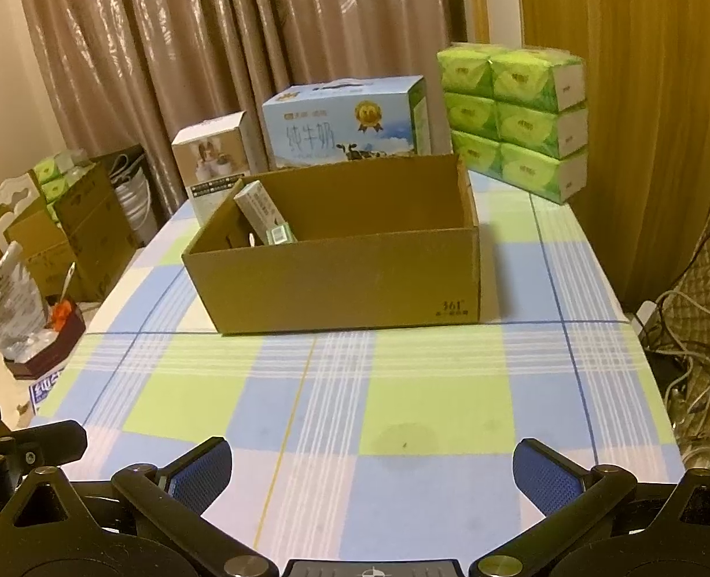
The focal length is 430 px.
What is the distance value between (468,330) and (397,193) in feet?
0.79

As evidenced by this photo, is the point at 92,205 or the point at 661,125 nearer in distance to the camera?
the point at 661,125

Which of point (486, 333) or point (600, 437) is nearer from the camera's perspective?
point (600, 437)

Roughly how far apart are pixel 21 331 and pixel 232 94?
1155 millimetres

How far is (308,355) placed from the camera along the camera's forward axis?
49.8 centimetres

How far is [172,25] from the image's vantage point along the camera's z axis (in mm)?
1372

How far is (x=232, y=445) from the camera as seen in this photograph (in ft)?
1.34

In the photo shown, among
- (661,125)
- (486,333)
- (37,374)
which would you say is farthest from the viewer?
(37,374)

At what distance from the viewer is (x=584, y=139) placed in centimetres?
63.3

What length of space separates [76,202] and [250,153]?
33.02 inches

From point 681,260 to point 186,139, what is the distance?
1151 millimetres

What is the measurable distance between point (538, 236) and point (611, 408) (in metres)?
0.32

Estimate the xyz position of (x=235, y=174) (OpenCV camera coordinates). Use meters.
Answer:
(-0.219, -0.213, 0.763)

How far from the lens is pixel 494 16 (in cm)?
83.1

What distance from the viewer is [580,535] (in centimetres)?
5.8

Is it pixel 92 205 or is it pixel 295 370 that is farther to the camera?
pixel 92 205

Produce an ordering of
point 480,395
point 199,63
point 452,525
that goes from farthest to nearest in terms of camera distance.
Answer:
point 199,63
point 480,395
point 452,525

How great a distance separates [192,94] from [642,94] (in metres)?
1.57

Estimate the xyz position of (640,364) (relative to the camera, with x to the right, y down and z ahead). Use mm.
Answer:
(311, 75, 393)

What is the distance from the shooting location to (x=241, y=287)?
1.623 ft

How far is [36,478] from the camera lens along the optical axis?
6.5 centimetres

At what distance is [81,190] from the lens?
1239 mm

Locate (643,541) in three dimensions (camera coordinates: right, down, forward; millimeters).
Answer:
(47, 40, 50)
